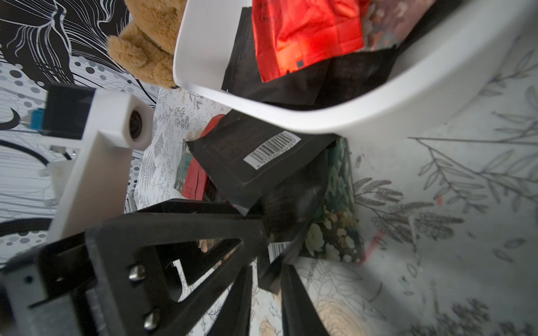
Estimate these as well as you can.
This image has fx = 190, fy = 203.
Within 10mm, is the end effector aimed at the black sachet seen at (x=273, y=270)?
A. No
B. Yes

A

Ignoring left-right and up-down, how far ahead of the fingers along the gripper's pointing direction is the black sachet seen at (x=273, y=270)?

1.7cm

